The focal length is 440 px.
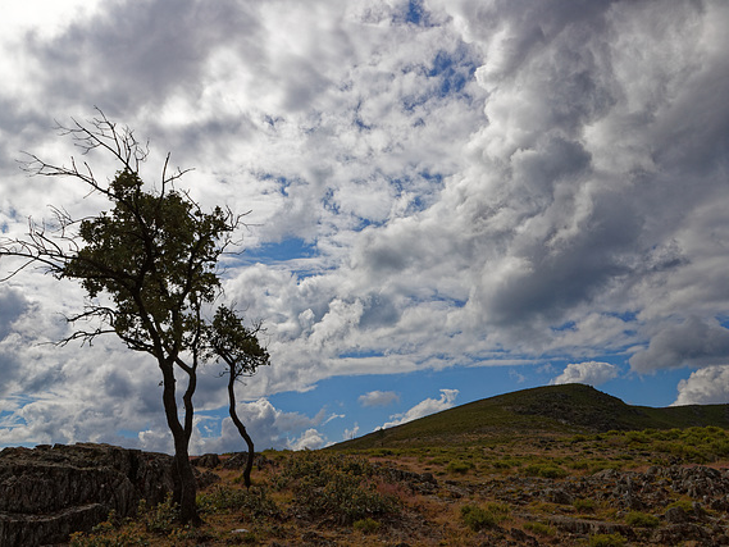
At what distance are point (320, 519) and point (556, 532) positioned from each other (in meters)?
11.2

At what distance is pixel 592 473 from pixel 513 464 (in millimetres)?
8241

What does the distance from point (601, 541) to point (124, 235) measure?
1006 inches

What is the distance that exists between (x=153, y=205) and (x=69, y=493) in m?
13.3

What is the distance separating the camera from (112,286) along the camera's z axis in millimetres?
22554

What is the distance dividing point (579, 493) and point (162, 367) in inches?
1056

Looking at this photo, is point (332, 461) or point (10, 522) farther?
point (332, 461)

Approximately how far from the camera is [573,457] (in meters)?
49.1

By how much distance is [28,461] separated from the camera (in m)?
19.6

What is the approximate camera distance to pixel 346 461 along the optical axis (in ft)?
100

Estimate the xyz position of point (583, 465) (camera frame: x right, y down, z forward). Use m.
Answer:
(19.69, 17.36, 40.58)

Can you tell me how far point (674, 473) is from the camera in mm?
30811

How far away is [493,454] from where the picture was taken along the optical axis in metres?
58.1

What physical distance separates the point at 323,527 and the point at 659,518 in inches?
669

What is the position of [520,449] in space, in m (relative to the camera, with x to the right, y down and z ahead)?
(21.78, 24.61, 62.70)

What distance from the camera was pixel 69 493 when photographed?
61.7ft

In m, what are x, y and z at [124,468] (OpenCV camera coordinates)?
(-12.43, 10.09, 22.45)

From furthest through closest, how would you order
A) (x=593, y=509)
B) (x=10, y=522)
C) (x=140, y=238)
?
(x=593, y=509)
(x=140, y=238)
(x=10, y=522)

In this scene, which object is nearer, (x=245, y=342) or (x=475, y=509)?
(x=475, y=509)

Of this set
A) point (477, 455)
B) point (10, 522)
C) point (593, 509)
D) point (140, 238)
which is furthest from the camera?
point (477, 455)

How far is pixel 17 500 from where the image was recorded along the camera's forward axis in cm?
1751

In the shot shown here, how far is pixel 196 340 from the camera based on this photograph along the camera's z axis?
2399cm

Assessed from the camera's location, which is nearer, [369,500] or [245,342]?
[369,500]
